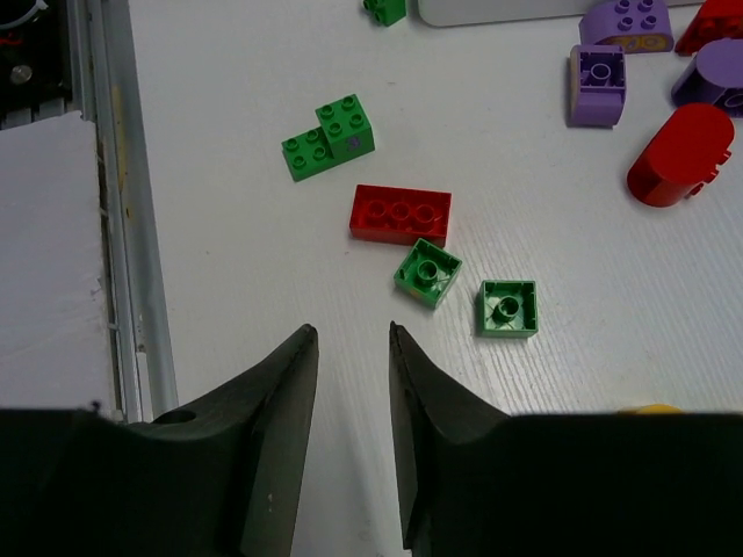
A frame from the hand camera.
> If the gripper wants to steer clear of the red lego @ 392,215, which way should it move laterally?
Left
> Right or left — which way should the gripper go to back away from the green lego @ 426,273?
Left
